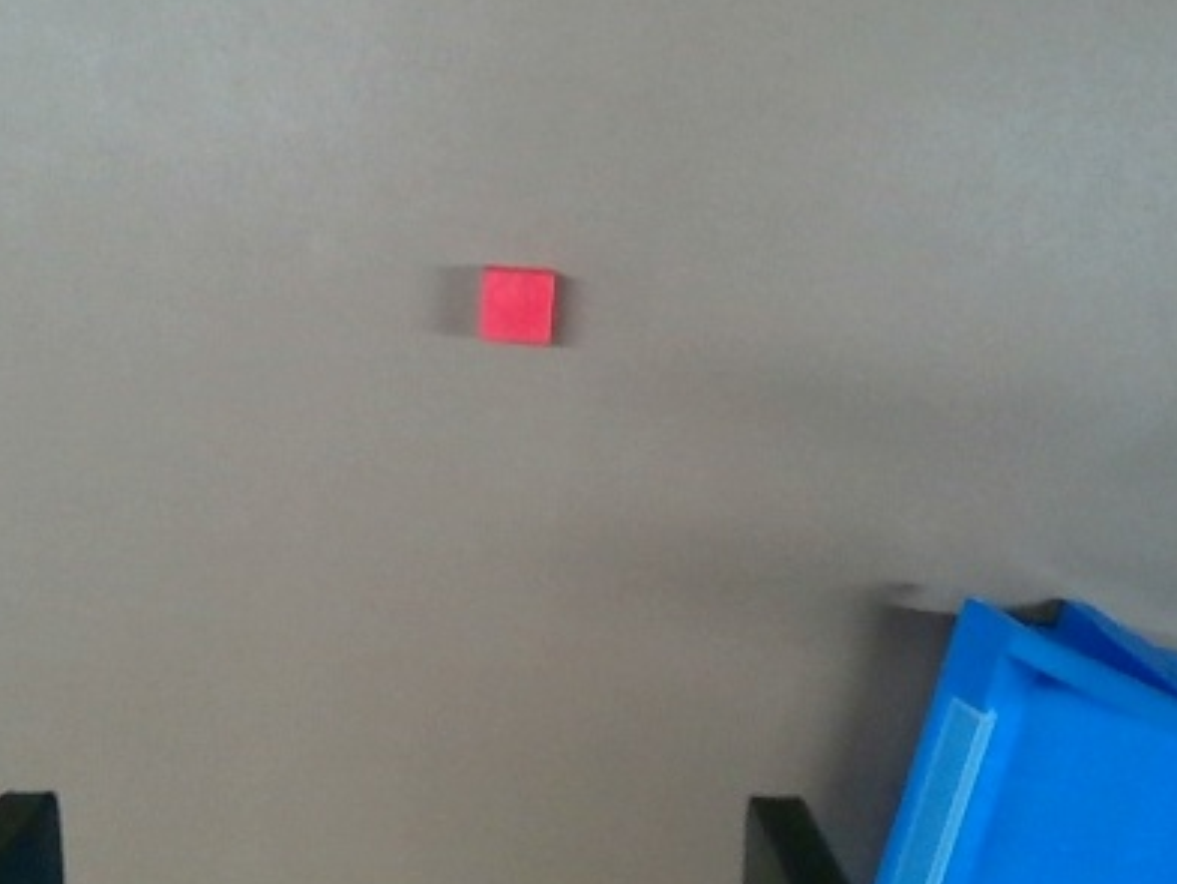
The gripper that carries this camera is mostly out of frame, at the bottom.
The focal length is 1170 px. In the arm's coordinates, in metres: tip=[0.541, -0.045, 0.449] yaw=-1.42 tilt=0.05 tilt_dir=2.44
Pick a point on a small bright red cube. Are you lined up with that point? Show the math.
Small bright red cube: at (519, 298)
Where the gripper would land: (492, 447)
Offset right in the picture ≈ 0.016 m
Offset up in the picture ≈ 0.078 m
Picture right, in the arm's axes = (cos(yaw), sin(yaw)) = (cos(-1.42), sin(-1.42)) = (0.150, -0.989)
Picture up, in the arm's axes = (-sin(yaw), cos(yaw)) = (0.989, 0.150)
Move = offset right × picture right + offset up × picture up = 0.016 × (0.150, -0.989) + 0.078 × (0.989, 0.150) = (0.080, -0.004) m
New position = tip + move = (0.541, -0.045) + (0.080, -0.004) = (0.621, -0.049) m
Length of the move = √(0.080² + (-0.004)²) = 0.080 m
Lined up (within 0.02 m)? 0.080 ≥ 0.02, so no
